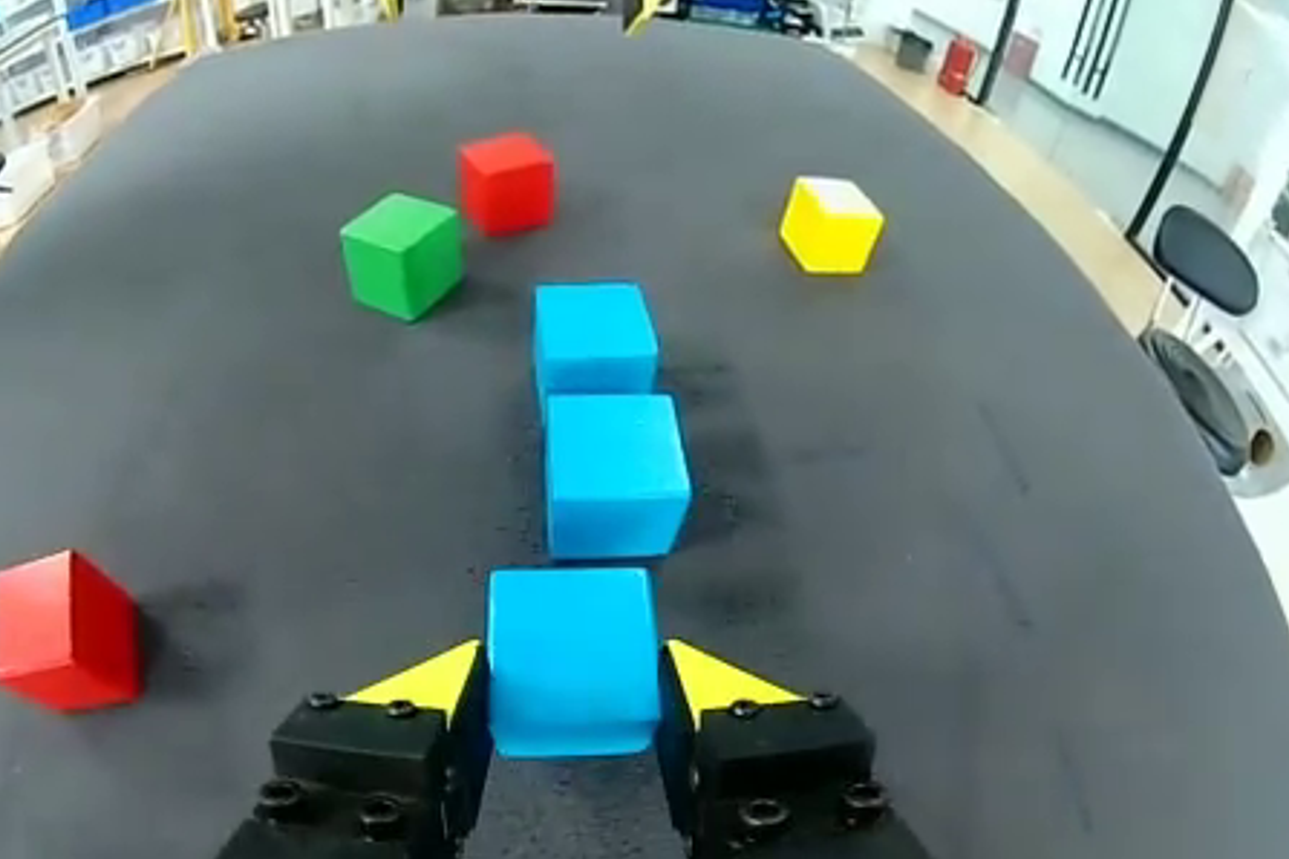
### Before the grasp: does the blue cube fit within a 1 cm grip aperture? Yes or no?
no

